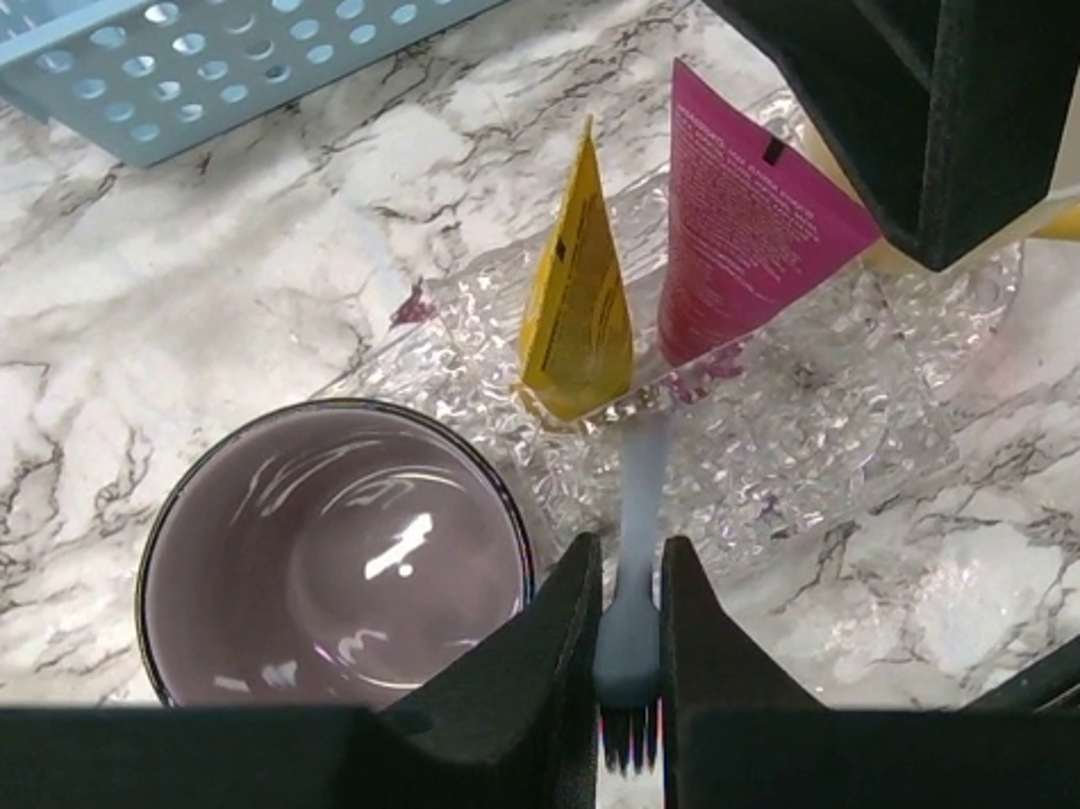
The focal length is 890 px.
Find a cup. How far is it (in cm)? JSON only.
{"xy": [342, 546], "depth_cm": 27.5}
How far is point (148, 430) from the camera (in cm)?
28.8
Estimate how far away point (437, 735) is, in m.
0.07
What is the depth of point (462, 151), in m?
0.30
